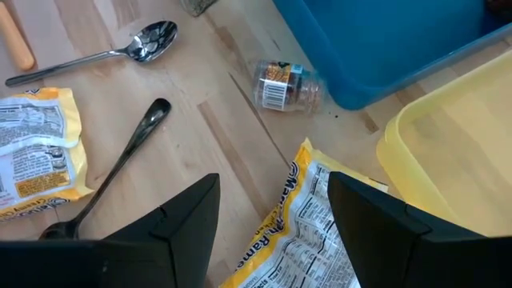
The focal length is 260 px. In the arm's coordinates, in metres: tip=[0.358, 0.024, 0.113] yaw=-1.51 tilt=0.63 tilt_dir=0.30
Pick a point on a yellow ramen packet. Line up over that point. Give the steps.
Yellow ramen packet: at (308, 224)
Spot straight below the gripper: (288, 196)
Error right in the picture ≈ 0.013 m
Error up in the picture ≈ -0.019 m
Picture right, in the arm's axes = (cos(yaw), sin(yaw)) = (cos(-1.51), sin(-1.51)) = (0.061, -0.998)
Picture up, in the arm's axes = (-sin(yaw), cos(yaw)) = (0.998, 0.061)
Move = error right × picture right + error up × picture up = 0.013 × (0.061, -0.998) + (-0.019) × (0.998, 0.061) = (-0.018, -0.014) m
Goal = tip + move = (0.358, 0.024) + (-0.018, -0.014) = (0.340, 0.010) m
Length of the move = √((-0.018)² + (-0.014)²) = 0.023 m
Lined up to begin with (within 0.02 m)? 0.023 ≥ 0.02, so no
